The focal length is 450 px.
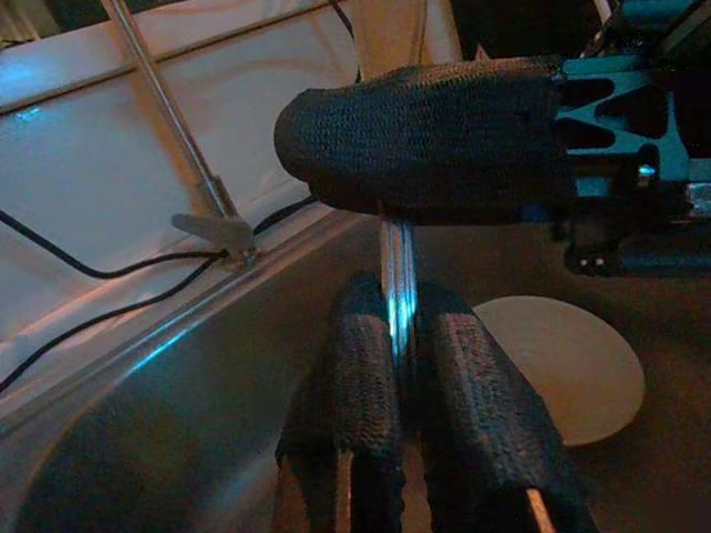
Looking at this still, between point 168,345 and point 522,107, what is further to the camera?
point 168,345

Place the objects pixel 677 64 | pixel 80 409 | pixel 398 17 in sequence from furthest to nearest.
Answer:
pixel 80 409 → pixel 398 17 → pixel 677 64

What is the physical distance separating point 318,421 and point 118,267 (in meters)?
0.427

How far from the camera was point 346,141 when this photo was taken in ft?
0.334

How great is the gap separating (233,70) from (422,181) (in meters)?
0.441

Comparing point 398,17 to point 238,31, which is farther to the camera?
point 238,31

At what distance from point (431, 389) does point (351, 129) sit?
0.062 meters

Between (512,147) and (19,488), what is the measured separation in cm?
38.4

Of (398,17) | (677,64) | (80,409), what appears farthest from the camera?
(80,409)

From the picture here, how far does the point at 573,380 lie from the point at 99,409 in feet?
1.337

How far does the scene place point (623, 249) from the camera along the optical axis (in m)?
0.103

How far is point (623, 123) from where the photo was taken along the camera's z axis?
9.2 cm

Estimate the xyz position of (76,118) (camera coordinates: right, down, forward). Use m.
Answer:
(-0.243, -0.131, 0.379)

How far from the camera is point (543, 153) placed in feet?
0.311

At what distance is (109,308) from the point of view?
41.8cm

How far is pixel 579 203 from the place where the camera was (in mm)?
100

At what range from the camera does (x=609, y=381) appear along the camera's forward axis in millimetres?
382

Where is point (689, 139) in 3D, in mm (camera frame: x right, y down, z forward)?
(67, -27, 91)

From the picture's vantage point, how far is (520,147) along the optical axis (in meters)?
0.094

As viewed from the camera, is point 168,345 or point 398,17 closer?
point 398,17

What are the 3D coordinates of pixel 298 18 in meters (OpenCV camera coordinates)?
(-0.069, -0.281, 0.494)

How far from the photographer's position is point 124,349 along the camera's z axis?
38.8 cm

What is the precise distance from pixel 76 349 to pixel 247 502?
0.670ft
